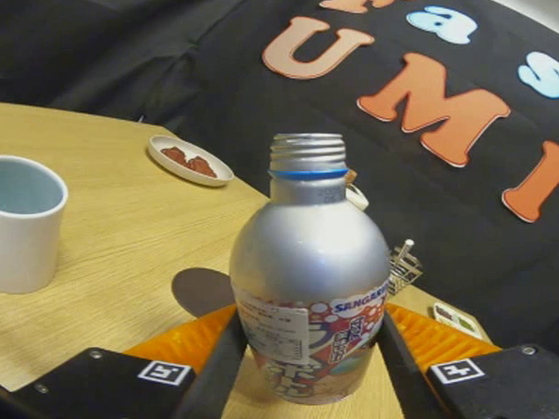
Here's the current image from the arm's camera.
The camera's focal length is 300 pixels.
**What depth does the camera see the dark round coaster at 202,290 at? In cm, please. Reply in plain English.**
The dark round coaster at 202,290 has a depth from the camera of 30.5 cm.

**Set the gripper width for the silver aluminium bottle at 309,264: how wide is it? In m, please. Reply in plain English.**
A gripper closing on the silver aluminium bottle at 309,264 needs an opening of about 0.060 m.

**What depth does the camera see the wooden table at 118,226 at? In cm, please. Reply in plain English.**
The estimated depth of the wooden table at 118,226 from the camera is 30.7 cm.

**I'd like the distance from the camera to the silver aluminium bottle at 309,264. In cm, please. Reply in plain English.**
The silver aluminium bottle at 309,264 is at a depth of 9.5 cm.

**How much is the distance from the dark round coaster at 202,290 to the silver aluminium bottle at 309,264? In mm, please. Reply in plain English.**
The distance separating the dark round coaster at 202,290 and the silver aluminium bottle at 309,264 is roughly 254 mm.

